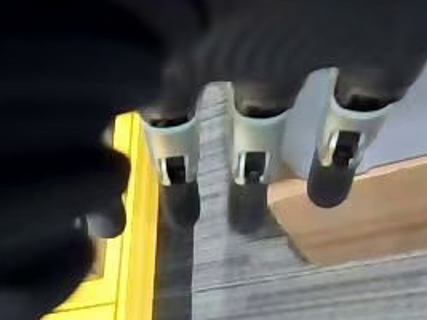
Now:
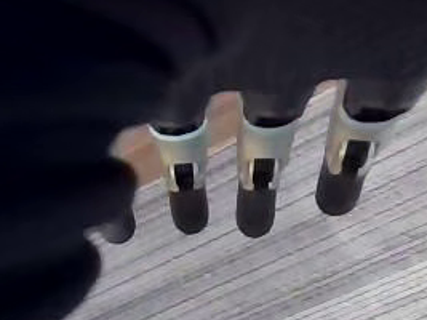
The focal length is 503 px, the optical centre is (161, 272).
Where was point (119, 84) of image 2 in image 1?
on the gripper
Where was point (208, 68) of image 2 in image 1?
on the gripper
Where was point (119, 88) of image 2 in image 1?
on the gripper
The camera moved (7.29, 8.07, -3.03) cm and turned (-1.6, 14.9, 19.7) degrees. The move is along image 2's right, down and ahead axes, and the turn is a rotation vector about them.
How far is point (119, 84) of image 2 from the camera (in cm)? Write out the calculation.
Same point in image 1: it moves with the camera, so can't triangulate
Estimated depth ≈ 6.3 cm
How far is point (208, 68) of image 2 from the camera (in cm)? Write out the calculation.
Same point in image 1: it moves with the camera, so can't triangulate
Estimated depth ≈ 7.8 cm
